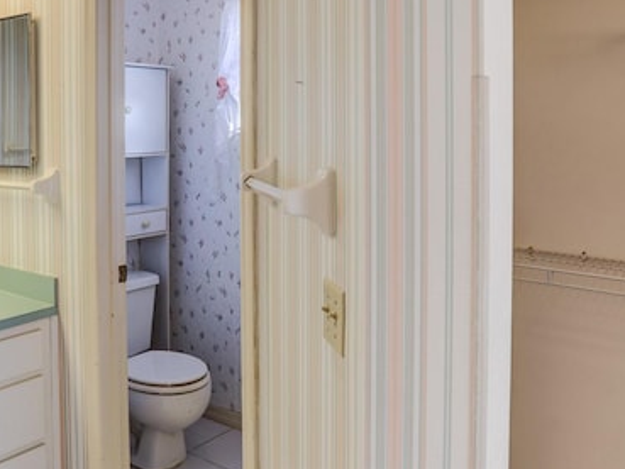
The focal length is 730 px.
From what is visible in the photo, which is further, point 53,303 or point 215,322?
point 215,322

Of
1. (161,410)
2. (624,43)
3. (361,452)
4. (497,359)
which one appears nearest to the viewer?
(497,359)

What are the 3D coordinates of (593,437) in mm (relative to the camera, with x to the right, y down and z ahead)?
(922, 671, 2405)

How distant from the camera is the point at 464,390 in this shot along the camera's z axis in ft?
2.47

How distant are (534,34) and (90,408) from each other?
1.93 m

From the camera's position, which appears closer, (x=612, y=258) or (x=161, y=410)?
(x=612, y=258)

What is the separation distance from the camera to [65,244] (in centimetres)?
242

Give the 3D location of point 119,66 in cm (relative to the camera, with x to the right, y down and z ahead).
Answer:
(-63, -54, 238)

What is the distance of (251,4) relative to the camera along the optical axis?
1900 mm

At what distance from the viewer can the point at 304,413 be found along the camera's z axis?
1462 millimetres

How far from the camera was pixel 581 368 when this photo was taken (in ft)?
7.95

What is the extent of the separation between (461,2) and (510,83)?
0.09 m

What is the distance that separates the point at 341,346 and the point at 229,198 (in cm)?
235

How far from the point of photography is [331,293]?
3.91 ft

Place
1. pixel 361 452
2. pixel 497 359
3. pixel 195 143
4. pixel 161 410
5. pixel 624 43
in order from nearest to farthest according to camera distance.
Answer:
pixel 497 359, pixel 361 452, pixel 624 43, pixel 161 410, pixel 195 143

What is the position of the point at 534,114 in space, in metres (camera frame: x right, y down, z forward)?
(0.73, -0.39, 2.49)

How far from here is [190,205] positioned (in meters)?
3.57

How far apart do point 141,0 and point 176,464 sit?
86.0 inches

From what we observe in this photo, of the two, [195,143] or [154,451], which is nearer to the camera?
[154,451]

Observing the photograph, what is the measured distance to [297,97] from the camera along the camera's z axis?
4.89 ft

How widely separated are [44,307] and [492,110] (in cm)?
207

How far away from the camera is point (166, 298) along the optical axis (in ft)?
11.9

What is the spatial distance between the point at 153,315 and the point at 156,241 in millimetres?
381
